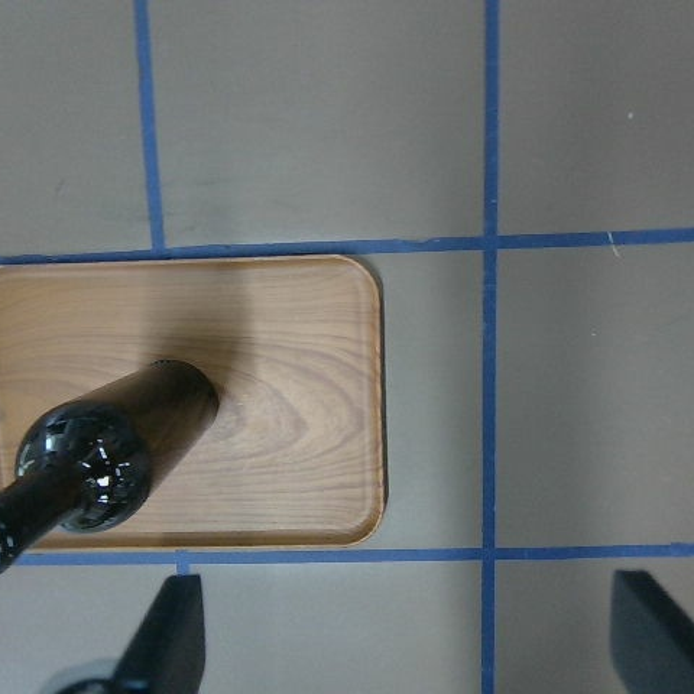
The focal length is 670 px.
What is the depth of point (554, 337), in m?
0.490
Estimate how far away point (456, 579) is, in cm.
52.5
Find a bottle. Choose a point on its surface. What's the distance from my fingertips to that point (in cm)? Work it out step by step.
Where the fingertips would meet: pixel (402, 589), depth ≈ 16.0 cm
Bottle: pixel (91, 459), depth ≈ 33.8 cm
Forward = object depth - fingertip depth = 33.8 - 16.0 = 17.8 cm
Right of the fingertips ≈ -14.4 cm
Down from the fingertips ≈ -0.1 cm
Distance = √(forward² + right² + down²) = √(17.8² + (-14.4)² + (-0.1)²) = 22.9 cm
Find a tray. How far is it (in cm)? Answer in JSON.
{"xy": [281, 331], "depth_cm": 49.6}
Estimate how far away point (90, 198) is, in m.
0.488
